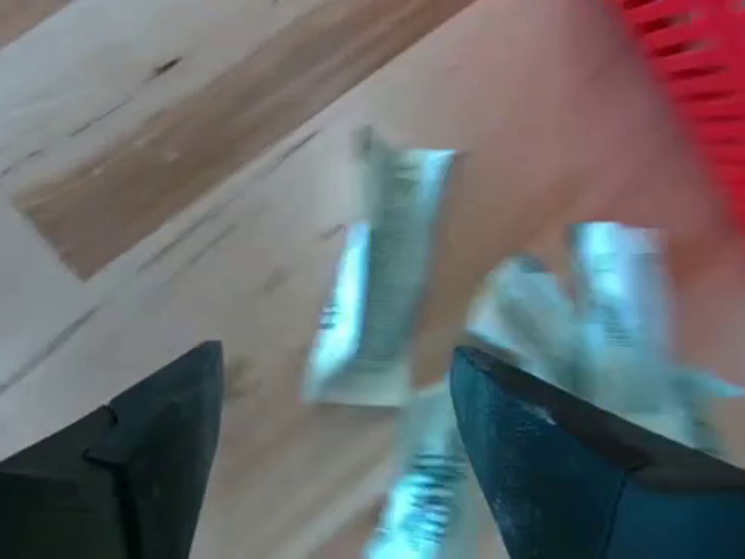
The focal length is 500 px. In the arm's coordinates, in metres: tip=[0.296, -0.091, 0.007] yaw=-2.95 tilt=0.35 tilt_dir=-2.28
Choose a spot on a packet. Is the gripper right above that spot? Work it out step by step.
Packet: pixel (359, 357)
Where the gripper would land: (330, 359)
Gap right in the picture ≈ 0.007 m
Gap up in the picture ≈ 0.000 m
Picture right, in the arm's axes = (cos(yaw), sin(yaw)) = (cos(-2.95), sin(-2.95)) = (-0.982, -0.190)
Picture up, in the arm's axes = (-sin(yaw), cos(yaw)) = (0.190, -0.982)
Move = gap right * picture right + gap up * picture up = 0.007 * (-0.982, -0.190) + 0.000 * (0.190, -0.982) = (-0.007, -0.001) m
Target = tip + move = (0.296, -0.091) + (-0.007, -0.001) = (0.289, -0.092) m
Distance to move = sqrt((-0.007)^2 + (-0.001)^2) = 0.007 m
Lined up (within 0.02 m)? 0.007 < 0.02, so yes
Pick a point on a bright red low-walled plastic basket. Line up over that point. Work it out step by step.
Bright red low-walled plastic basket: pixel (714, 41)
Where the gripper would land: (330, 359)
Gap right in the picture ≈ 0.078 m
Gap up in the picture ≈ 0.070 m
Picture right, in the arm's axes = (cos(yaw), sin(yaw)) = (cos(-2.95), sin(-2.95)) = (-0.982, -0.190)
Picture up, in the arm's axes = (-sin(yaw), cos(yaw)) = (0.190, -0.982)
Move = gap right * picture right + gap up * picture up = 0.078 * (-0.982, -0.190) + 0.070 * (0.190, -0.982) = (-0.063, -0.084) m
Target = tip + move = (0.296, -0.091) + (-0.063, -0.084) = (0.233, -0.175) m
Distance to move = sqrt((-0.063)^2 + (-0.084)^2) = 0.105 m
Lined up to begin with (within 0.02 m)? 0.105 >= 0.02, so no
